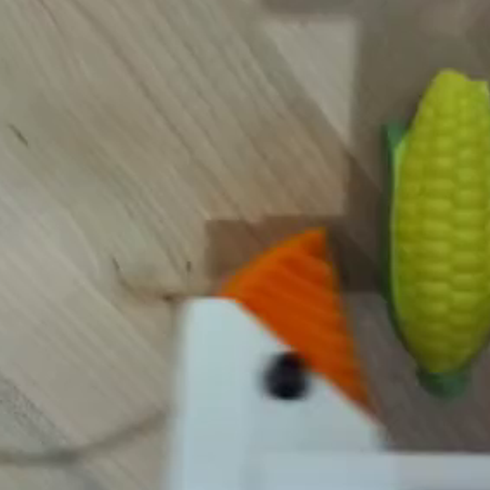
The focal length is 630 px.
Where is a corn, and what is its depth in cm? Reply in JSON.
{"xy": [451, 227], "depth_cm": 16.7}
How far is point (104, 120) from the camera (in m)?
0.19
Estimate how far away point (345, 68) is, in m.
0.18
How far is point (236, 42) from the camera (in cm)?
18.3
